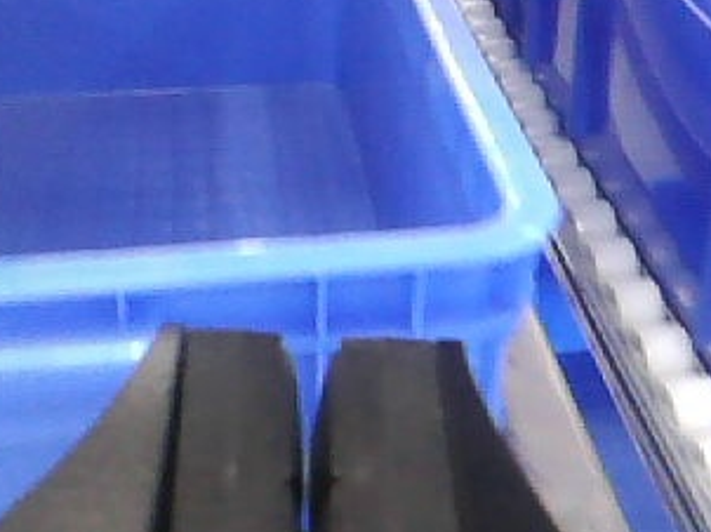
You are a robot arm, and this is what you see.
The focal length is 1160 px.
Check whether the camera can see a blue crate. Return a boolean. True
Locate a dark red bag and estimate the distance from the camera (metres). No dark red bag in view
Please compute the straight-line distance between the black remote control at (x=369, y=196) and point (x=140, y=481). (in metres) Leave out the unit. Can't see any black remote control
